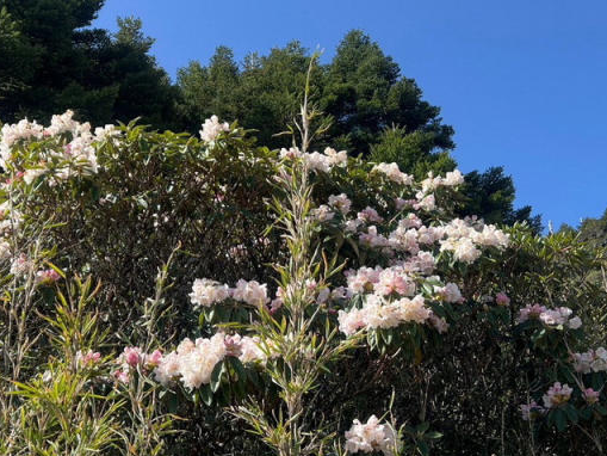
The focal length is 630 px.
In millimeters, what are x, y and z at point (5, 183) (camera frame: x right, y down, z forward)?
(-1605, -238, 3263)

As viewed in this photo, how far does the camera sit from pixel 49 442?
1181 mm

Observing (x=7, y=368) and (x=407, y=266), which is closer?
(x=7, y=368)

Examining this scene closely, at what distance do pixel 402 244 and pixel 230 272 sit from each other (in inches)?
35.5

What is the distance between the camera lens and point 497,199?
15.8 m

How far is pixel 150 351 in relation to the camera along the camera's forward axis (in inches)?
91.7

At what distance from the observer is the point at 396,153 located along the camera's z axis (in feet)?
43.6

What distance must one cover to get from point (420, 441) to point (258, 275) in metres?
1.23

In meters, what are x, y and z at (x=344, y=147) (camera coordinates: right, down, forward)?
(0.74, -1.52, 11.89)

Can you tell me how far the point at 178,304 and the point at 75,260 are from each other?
56 centimetres

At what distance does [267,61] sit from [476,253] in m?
16.7

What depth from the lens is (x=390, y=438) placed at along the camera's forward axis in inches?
87.7

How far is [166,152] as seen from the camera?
9.88 feet

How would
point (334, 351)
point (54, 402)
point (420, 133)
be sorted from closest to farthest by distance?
point (54, 402)
point (334, 351)
point (420, 133)

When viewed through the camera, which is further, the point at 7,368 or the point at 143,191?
the point at 143,191

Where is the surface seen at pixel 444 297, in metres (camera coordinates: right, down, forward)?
(0.56, 0.28, 2.66)

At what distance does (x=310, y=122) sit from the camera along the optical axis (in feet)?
4.43

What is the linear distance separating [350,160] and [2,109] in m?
9.72

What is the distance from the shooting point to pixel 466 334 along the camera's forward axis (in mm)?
3241

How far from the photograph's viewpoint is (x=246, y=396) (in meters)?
2.27

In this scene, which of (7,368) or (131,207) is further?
(131,207)

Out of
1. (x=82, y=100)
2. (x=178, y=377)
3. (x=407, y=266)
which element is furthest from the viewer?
(x=82, y=100)

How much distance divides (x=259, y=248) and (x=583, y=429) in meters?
1.71
